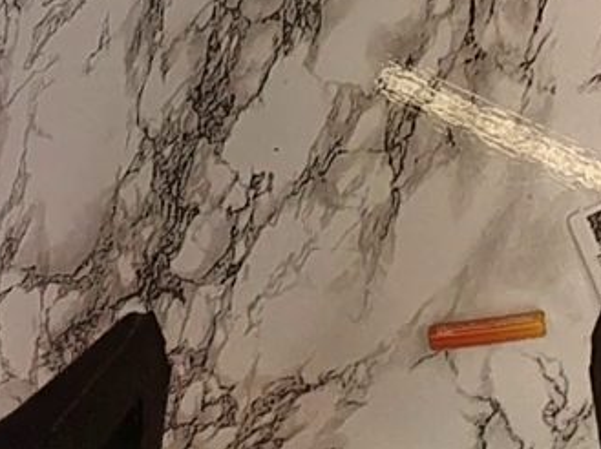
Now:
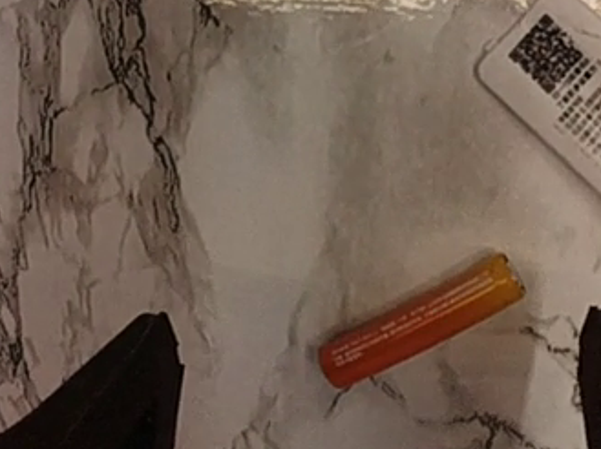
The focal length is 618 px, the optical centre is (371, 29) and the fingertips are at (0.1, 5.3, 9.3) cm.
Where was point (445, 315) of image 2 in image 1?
[501, 330]
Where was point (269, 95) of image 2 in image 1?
[464, 191]
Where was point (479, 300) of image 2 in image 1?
[522, 329]
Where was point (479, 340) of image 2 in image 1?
[511, 354]
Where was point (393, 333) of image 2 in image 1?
[473, 328]
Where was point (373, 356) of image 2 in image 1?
[456, 338]
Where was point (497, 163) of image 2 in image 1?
[559, 267]
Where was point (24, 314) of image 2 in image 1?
[254, 250]
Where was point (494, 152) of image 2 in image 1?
[559, 260]
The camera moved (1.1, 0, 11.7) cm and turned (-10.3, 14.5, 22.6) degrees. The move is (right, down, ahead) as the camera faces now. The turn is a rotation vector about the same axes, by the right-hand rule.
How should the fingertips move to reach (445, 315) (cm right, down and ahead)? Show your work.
Match in image 1: (501, 330)
Lens distortion: too large to triangulate
Estimated depth ≈ 10.8 cm
Right of the camera ≈ 1.4 cm
Down from the camera ≈ 5.4 cm
From the fingertips = (right, down, depth) − fingertips = (1.4, 5.4, 10.8) − (0.1, 5.3, 9.3) = (1.3, 0.1, 1.5) cm
Between the fingers? maybe
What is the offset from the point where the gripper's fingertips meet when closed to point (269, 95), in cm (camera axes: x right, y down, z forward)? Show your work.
Match in image 1: (464, 191)
Lens distortion: too large to triangulate
Estimated depth ≈ 12.3 cm
Right of the camera = (x − centre x) × depth / focal length = (269 − 371) × 12.3 / 618 = -2.0 cm
Down from the camera = (y − centre y) × depth / focal length = (95 − 29) × 12.3 / 618 = 1.3 cm
From the fingertips = (right, down, depth) − fingertips = (-2.0, 1.3, 12.3) − (0.1, 5.3, 9.3) = (-2.1, -4.0, 3.0) cm
Between the fingers? no
